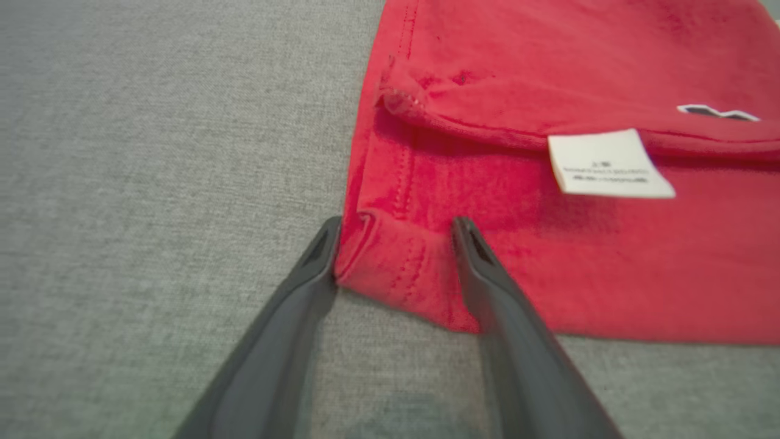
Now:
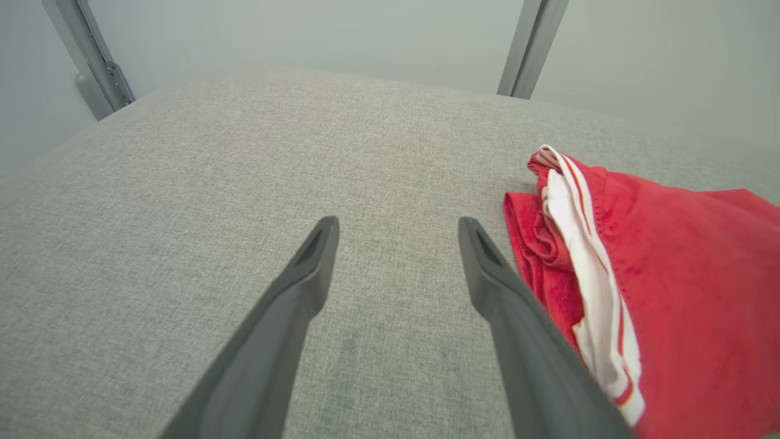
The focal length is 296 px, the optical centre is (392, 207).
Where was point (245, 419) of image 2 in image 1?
on the gripper
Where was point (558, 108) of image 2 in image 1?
out of view
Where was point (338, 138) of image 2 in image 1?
[127, 55]
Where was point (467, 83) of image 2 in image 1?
out of view
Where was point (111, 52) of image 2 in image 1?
out of view
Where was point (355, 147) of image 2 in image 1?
[153, 68]
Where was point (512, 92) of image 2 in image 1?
out of view
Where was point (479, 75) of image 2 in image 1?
out of view
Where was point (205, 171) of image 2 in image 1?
out of view
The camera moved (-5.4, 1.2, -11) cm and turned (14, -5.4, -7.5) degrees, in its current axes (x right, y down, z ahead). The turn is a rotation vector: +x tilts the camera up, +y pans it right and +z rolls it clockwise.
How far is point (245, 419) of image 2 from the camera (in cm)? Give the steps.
Same point in image 1: it moves with the camera, so can't triangulate
Depth by eye ≈ 5.1 cm
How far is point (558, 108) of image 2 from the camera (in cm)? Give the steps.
Same point in image 1: out of view, so can't triangulate
Depth by eye ≈ 35.5 cm
